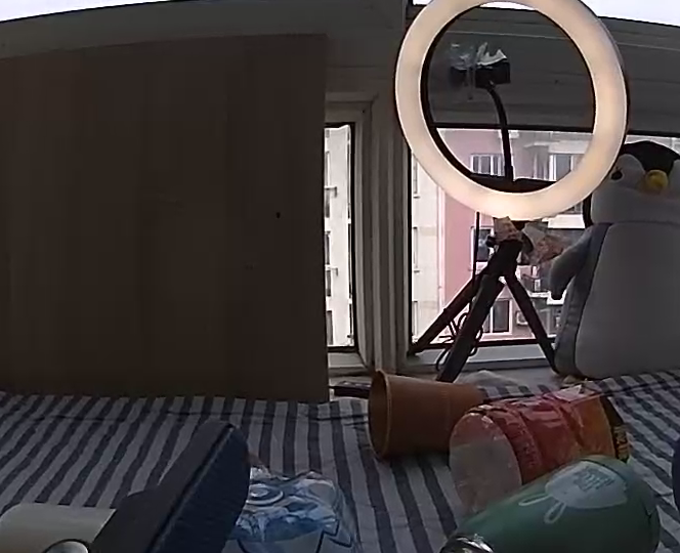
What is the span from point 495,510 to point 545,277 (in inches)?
18.87

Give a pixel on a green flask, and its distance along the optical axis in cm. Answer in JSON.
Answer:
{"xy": [548, 547], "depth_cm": 26.3}

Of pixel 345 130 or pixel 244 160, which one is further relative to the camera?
pixel 345 130

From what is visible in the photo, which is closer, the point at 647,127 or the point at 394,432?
the point at 394,432

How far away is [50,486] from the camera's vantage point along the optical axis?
17.83 inches

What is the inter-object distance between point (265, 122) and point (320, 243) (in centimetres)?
14.6

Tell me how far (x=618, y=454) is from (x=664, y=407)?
0.741 ft

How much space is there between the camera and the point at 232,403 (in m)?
0.630

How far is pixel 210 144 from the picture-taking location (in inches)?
26.74

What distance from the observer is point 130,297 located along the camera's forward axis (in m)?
0.680

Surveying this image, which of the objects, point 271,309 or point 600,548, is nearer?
point 600,548

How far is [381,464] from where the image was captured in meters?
0.499

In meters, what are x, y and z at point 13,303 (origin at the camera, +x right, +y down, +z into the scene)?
(-0.392, 0.034, 0.682)

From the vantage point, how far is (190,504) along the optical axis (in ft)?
0.305

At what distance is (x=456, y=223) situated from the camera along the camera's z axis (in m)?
0.779

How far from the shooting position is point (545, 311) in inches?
28.90

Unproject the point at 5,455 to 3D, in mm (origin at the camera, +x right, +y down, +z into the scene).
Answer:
(-311, 160, 503)

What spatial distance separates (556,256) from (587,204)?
105 mm
